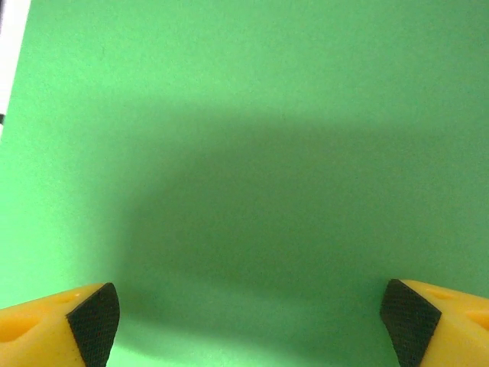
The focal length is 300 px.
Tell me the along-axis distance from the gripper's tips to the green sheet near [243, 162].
2.4 centimetres
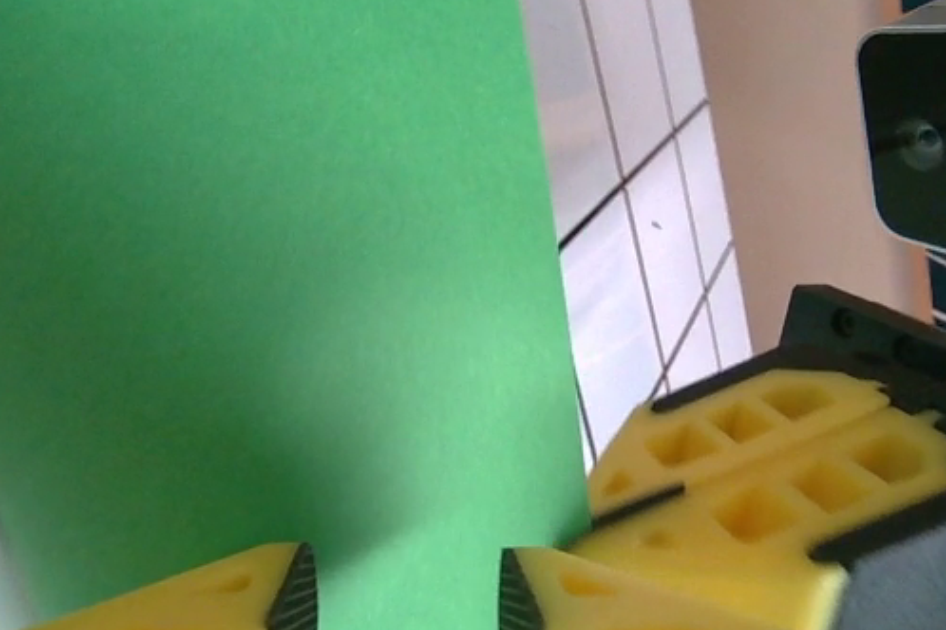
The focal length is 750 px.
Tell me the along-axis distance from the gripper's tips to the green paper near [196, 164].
1.7 centimetres
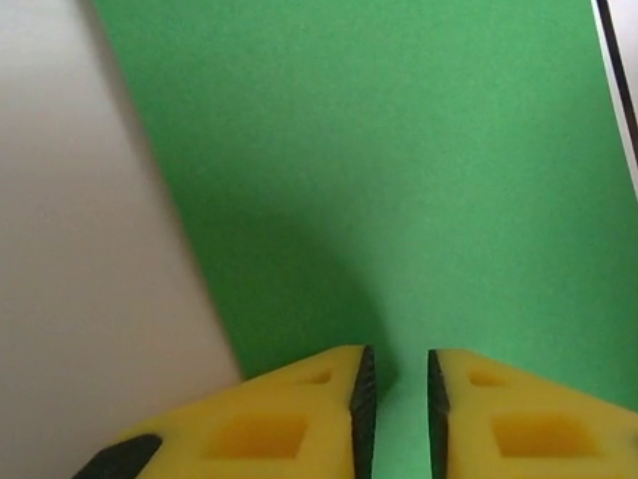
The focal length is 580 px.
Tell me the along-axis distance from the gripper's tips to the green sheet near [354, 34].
2.6 centimetres
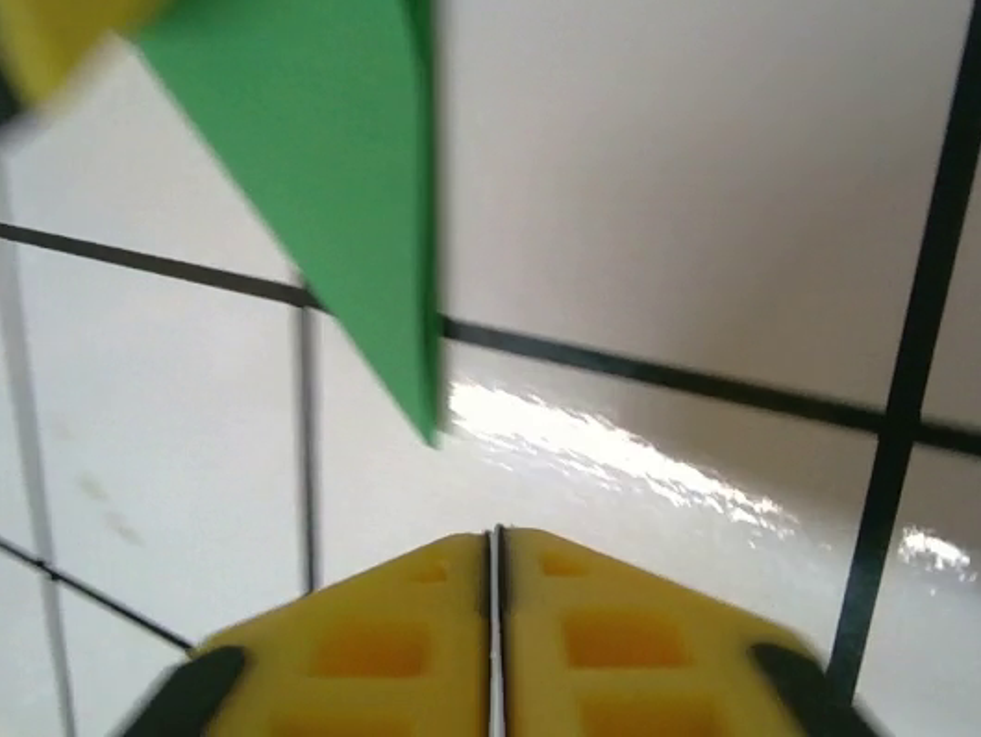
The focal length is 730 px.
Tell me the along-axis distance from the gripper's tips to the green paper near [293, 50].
6.5 centimetres
